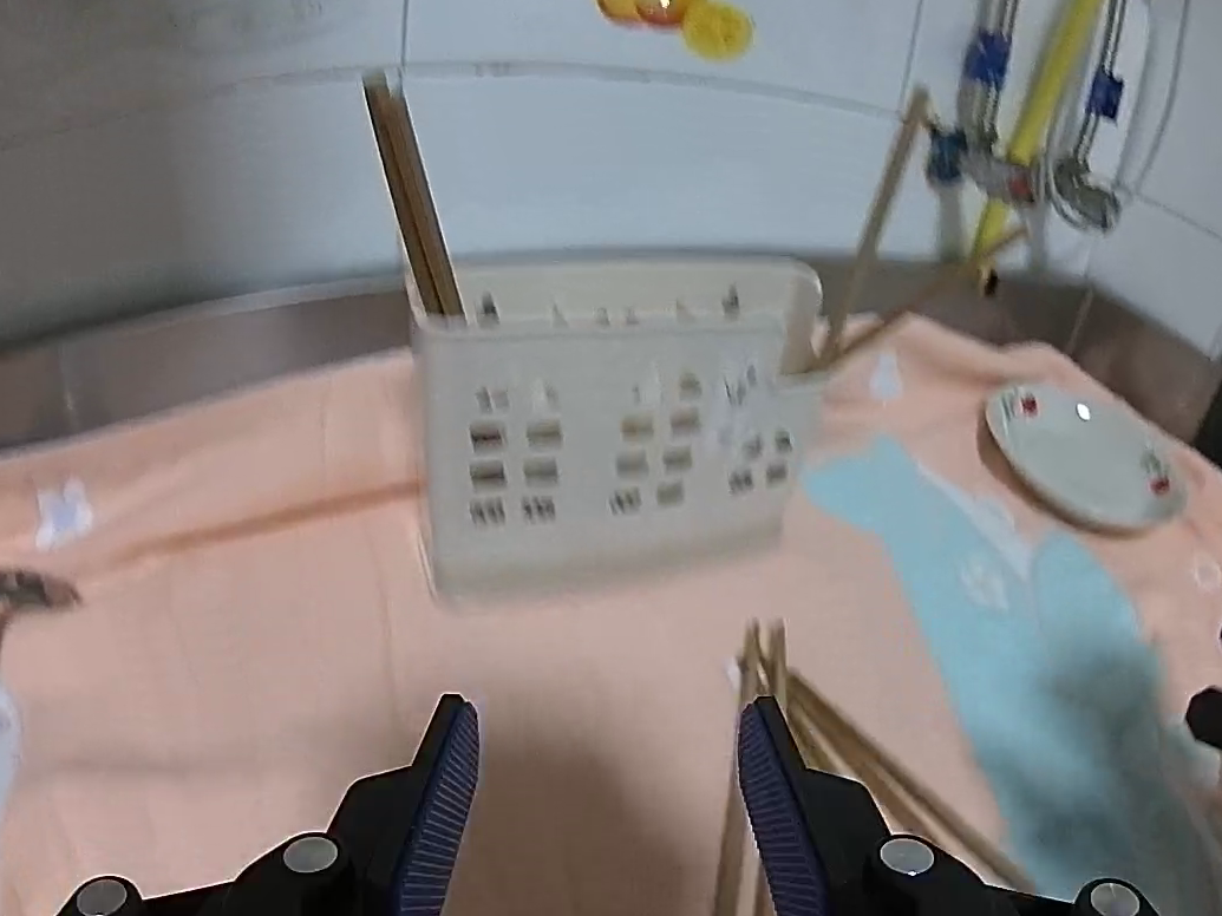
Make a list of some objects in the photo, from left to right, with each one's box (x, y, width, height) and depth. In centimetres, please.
- white plastic basket: [413, 259, 410, 337]; 29.1 cm
- wooden chopstick: [791, 674, 242, 218]; 25.9 cm
- white plate: [985, 382, 200, 150]; 50.4 cm

